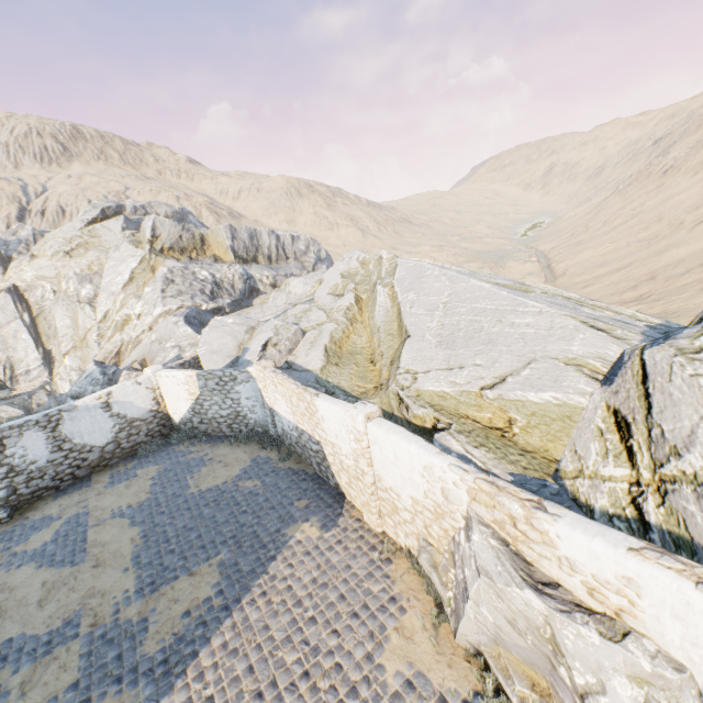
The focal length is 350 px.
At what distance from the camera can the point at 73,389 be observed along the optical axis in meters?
21.5

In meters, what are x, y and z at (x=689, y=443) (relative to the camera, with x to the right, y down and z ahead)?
(4.57, 1.24, 4.75)

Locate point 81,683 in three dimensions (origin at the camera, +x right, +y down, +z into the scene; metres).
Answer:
(-5.01, 6.18, 6.54)

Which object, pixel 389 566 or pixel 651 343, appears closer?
pixel 651 343

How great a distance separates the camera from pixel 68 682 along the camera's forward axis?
21.6 ft

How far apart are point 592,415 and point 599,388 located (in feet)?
1.67

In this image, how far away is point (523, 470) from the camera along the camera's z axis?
705cm

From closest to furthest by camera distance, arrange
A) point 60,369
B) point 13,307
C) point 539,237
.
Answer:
point 60,369
point 13,307
point 539,237

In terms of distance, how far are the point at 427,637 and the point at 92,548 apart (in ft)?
31.0

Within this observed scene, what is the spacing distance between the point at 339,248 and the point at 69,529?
6137 cm

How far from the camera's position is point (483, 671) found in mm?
5527

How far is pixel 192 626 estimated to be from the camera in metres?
7.24

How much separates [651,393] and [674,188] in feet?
217

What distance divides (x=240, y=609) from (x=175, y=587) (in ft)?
6.37

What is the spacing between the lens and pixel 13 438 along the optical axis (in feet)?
39.9

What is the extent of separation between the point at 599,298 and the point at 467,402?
114ft

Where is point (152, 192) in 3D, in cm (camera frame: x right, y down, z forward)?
(-4020, -3200, 7088)

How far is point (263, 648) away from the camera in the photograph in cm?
661

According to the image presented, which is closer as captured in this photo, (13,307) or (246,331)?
(246,331)

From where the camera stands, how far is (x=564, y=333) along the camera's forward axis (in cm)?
892

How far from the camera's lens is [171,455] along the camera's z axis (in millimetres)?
14391

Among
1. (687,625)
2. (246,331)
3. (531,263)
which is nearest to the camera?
(687,625)

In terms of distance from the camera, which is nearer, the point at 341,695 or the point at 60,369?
the point at 341,695
